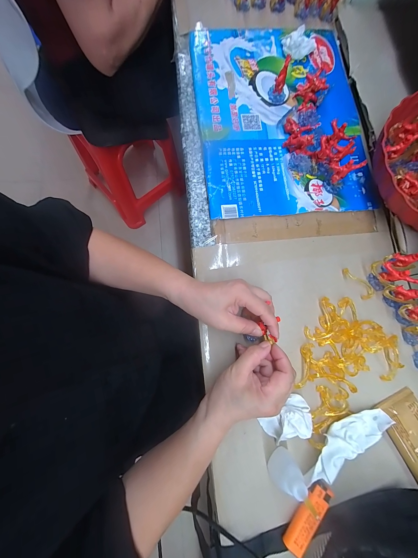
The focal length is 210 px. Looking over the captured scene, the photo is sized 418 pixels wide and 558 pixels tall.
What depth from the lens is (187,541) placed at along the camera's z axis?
0.853 m

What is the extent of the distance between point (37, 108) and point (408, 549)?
112.5 centimetres

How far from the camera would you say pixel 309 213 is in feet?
1.135

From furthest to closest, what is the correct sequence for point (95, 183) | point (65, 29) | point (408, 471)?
point (95, 183) → point (65, 29) → point (408, 471)

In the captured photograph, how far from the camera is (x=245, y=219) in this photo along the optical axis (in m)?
0.337

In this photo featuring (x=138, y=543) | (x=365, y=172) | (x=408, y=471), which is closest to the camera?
(x=138, y=543)

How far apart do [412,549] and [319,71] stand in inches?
25.77

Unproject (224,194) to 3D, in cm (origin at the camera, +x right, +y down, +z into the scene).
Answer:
(2.6, -13.8, 34.0)

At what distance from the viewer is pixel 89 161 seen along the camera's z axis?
103.9 centimetres

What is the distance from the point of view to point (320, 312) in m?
0.316

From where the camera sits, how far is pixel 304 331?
0.308 meters

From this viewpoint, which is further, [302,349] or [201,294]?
[302,349]

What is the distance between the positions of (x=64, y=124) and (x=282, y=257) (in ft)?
2.673

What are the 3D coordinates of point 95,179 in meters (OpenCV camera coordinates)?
(-0.598, -0.525, 1.095)

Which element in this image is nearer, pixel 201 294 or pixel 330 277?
pixel 201 294

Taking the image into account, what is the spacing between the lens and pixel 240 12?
414 mm

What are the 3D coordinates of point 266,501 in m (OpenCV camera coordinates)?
(0.074, 0.284, 0.265)

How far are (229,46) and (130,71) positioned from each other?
0.829ft

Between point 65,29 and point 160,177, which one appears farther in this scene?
point 160,177

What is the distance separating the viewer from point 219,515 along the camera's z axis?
0.862ft

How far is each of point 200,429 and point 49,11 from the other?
802 mm

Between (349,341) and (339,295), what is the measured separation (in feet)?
0.223

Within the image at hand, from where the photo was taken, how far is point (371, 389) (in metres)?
0.305
